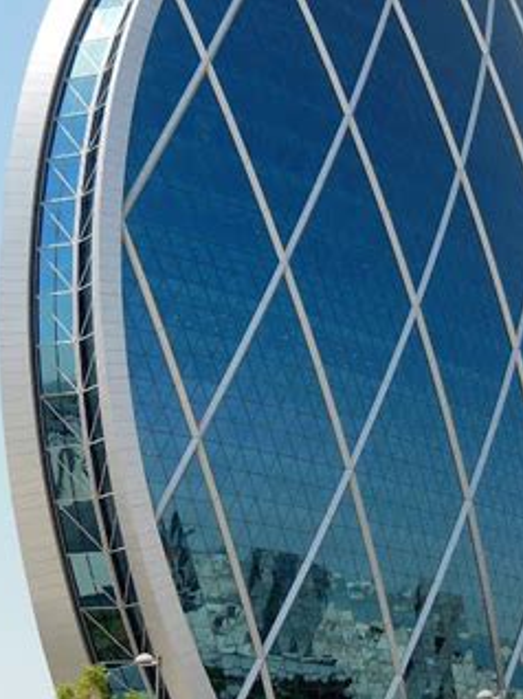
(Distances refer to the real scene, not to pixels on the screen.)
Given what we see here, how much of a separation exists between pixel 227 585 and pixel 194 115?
60.8 feet

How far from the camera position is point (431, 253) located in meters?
74.5

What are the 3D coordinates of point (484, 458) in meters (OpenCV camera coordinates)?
(10.82, 5.27, 74.76)

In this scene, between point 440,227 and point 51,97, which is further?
point 440,227

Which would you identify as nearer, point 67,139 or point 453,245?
point 67,139

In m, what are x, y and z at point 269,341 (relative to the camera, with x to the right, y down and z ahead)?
(0.30, -0.30, 60.71)

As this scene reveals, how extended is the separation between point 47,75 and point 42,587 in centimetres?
1980

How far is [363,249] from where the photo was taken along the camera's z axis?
224 ft

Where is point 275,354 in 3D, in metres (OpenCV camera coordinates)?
(0.56, 0.22, 60.93)

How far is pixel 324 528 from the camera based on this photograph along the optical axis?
61672mm

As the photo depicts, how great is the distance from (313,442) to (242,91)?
14.6m

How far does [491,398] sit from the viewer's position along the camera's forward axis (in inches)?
3024

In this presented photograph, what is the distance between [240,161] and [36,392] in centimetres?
1329

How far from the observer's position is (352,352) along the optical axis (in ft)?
216

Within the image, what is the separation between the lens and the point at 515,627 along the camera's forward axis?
74.9m

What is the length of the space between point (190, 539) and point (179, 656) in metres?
4.20

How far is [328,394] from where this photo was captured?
63356mm

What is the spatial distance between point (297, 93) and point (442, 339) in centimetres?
1408

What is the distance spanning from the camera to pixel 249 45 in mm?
65422

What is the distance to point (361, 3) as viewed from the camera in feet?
246

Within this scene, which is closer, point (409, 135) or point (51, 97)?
point (51, 97)
